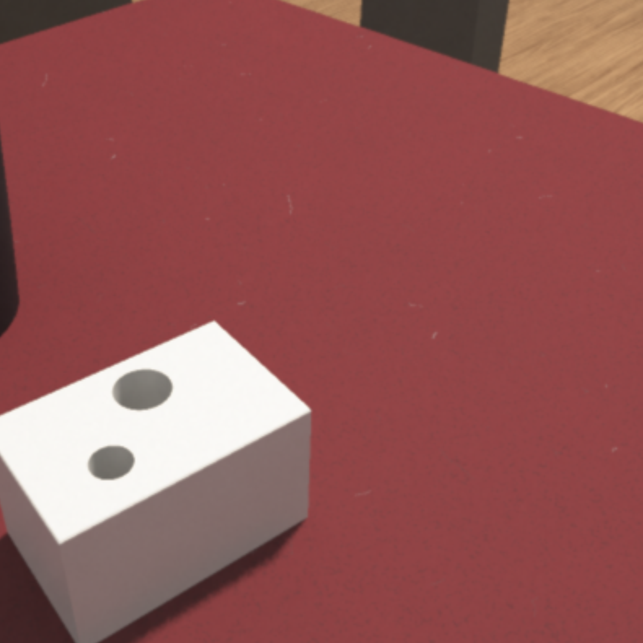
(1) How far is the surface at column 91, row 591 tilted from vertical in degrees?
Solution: About 0 degrees.
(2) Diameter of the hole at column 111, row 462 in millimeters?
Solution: About 13 millimetres.
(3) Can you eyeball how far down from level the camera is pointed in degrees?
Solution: About 39 degrees.
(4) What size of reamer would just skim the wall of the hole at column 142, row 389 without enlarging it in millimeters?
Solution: About 18 millimetres.
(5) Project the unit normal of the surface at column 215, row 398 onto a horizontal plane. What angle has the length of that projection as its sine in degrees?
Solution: About 0 degrees.
